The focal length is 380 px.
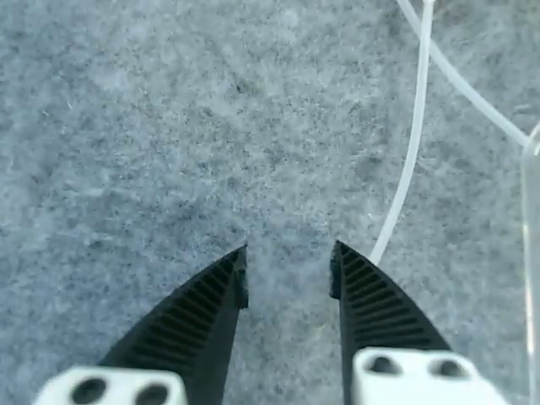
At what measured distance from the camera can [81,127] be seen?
140 mm

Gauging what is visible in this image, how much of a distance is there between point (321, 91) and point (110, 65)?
0.254ft

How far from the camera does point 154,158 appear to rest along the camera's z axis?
0.14 metres

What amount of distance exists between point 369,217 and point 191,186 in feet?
0.21

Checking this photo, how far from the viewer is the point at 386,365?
0.251ft

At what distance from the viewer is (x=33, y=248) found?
139 mm

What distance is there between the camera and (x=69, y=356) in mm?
137

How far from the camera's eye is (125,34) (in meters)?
0.14

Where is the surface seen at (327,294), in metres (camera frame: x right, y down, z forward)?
(0.020, 0.032, 0.133)

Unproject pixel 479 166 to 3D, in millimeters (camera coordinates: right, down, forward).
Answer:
(72, -12, 132)

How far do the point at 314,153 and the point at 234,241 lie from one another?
4.2 centimetres

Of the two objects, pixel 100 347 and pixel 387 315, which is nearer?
pixel 387 315

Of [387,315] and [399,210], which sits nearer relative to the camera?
[387,315]

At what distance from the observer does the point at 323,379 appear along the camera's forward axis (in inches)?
5.18

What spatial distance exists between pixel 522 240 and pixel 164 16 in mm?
149

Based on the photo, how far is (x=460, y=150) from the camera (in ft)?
0.43

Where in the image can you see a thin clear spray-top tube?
(414, 143)
